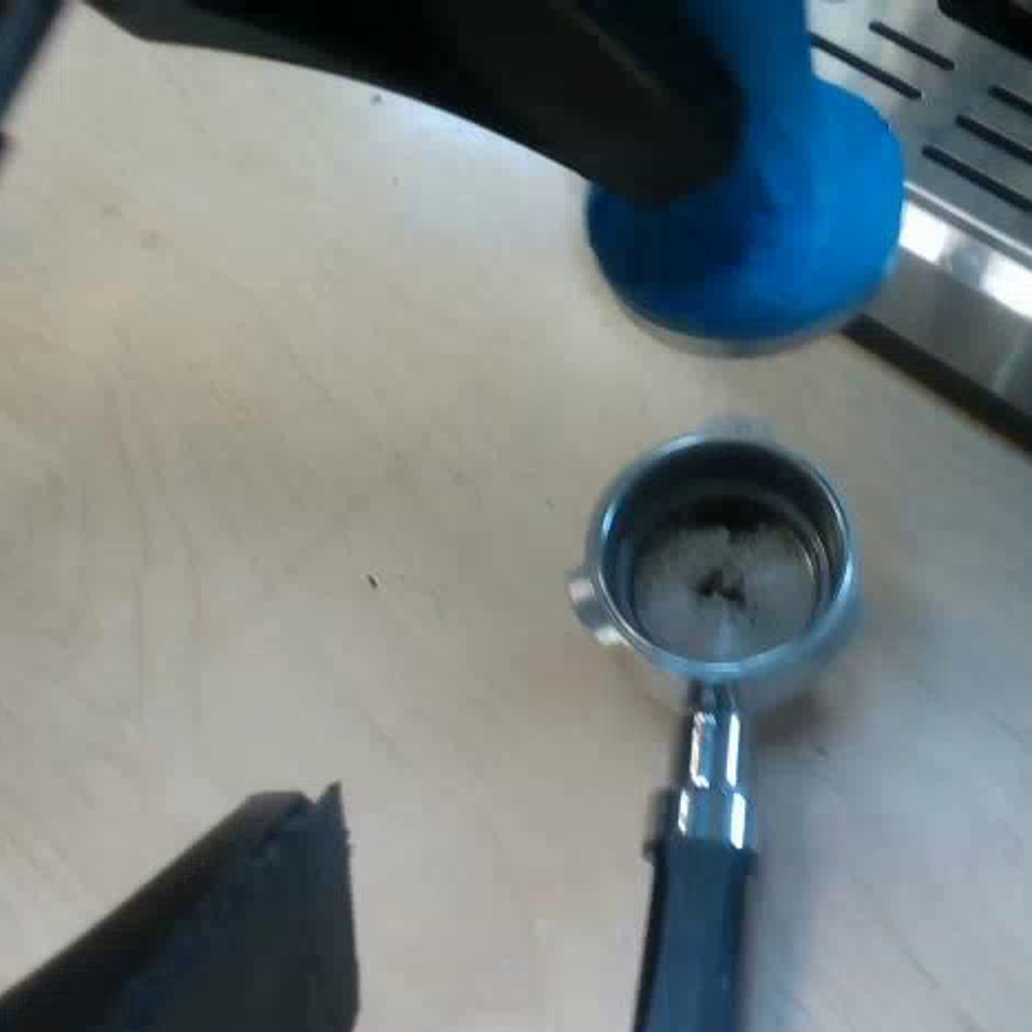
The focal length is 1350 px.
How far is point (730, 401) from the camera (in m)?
0.397
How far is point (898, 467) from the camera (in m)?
0.384
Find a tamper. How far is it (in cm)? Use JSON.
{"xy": [741, 191], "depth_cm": 19.3}
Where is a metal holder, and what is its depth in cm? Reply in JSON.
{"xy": [723, 580], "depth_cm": 31.5}
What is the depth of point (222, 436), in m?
0.395
